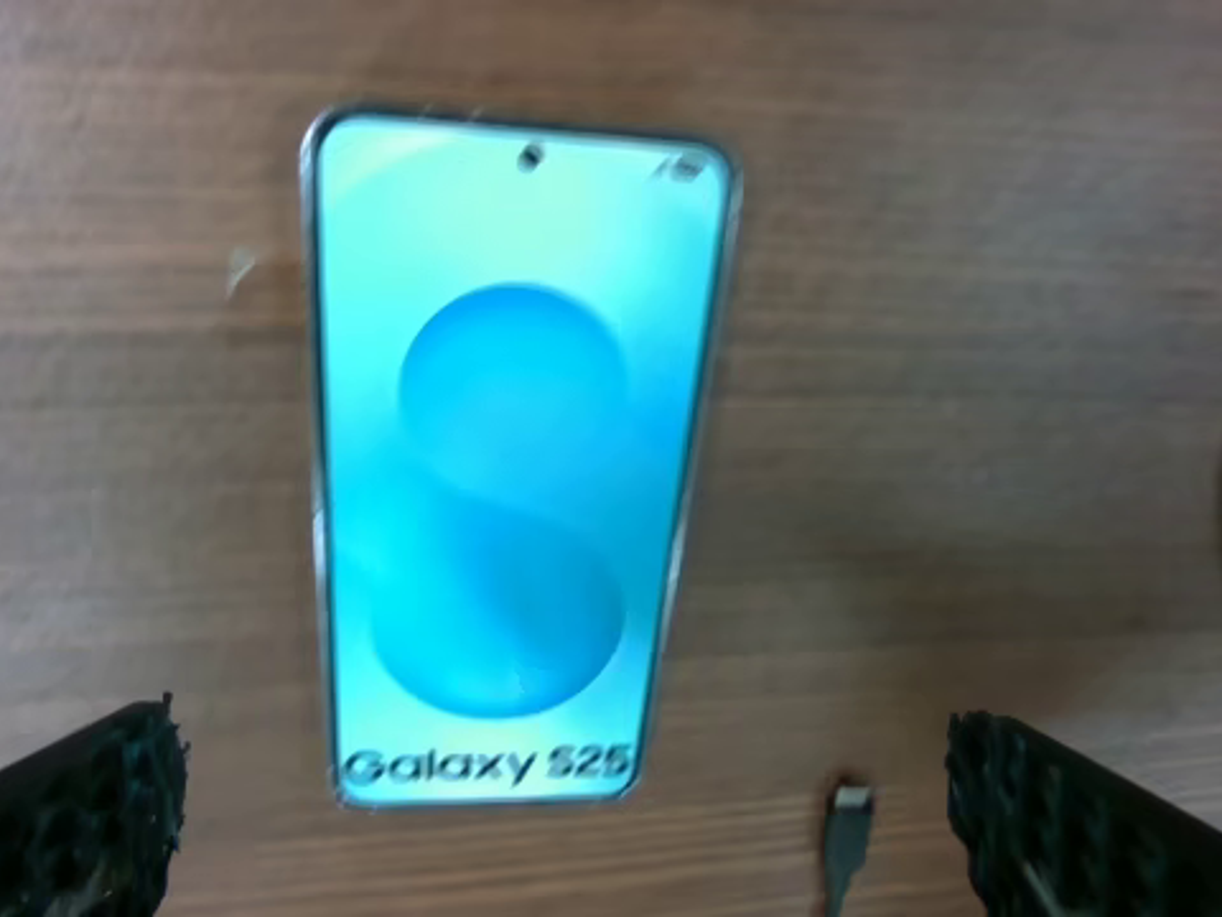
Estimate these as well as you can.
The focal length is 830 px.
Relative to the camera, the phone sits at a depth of 5.6 inches.
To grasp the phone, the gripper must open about 2.8 inches.
